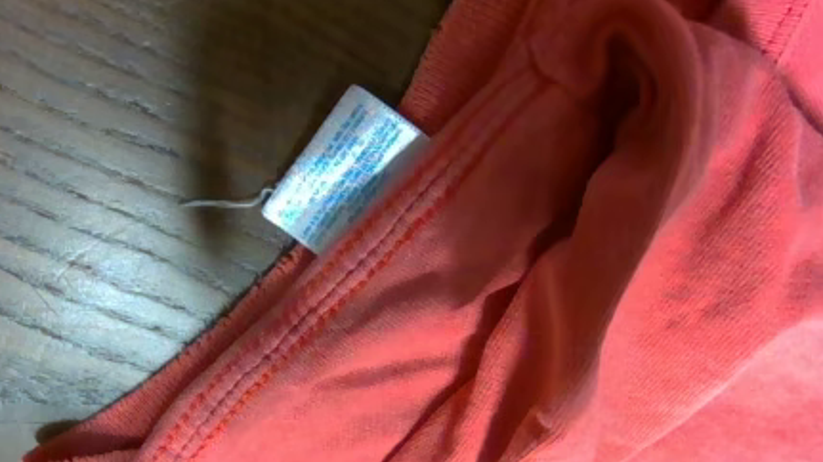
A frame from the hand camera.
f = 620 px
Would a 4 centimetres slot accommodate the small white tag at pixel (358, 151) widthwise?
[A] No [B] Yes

B

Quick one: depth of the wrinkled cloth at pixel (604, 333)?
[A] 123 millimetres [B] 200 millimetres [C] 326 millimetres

A

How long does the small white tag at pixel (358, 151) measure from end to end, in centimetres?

3.2 centimetres.

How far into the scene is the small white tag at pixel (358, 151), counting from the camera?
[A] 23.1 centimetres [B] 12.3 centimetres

B

